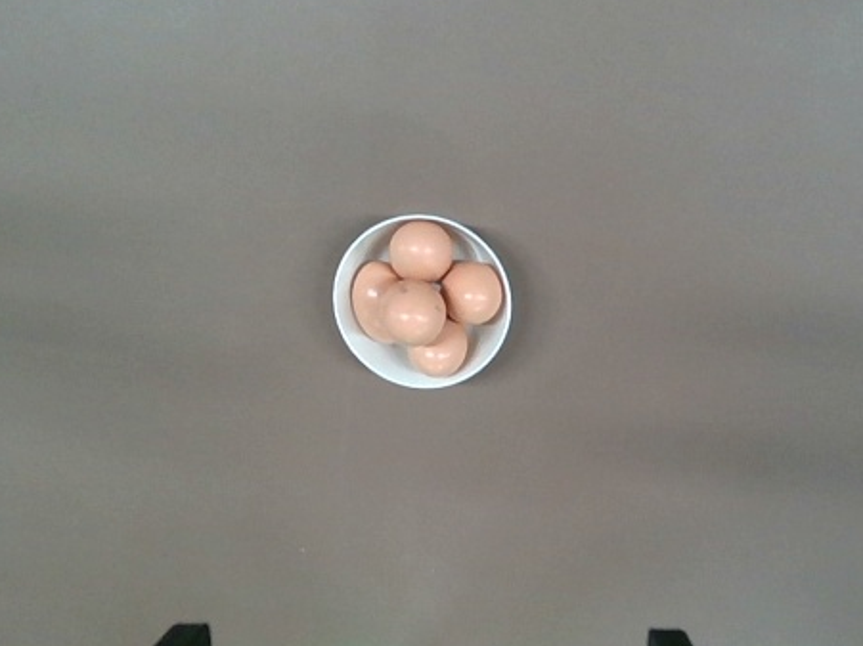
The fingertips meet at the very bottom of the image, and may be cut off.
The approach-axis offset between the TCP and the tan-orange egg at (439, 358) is 33.8 cm.
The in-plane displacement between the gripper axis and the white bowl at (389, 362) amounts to 5.3 cm left and 2.8 cm up.
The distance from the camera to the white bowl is 52.1 cm.
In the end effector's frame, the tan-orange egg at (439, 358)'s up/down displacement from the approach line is 3.3 cm up.
